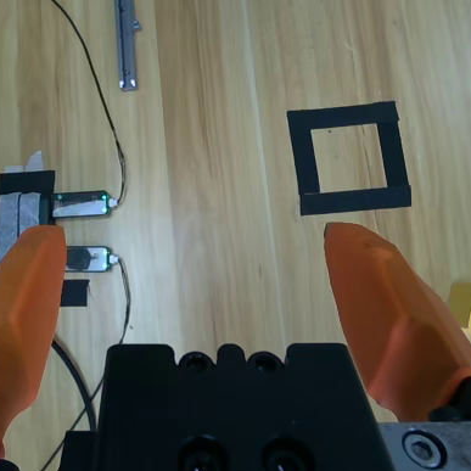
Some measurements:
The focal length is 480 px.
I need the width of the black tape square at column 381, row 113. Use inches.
4.0
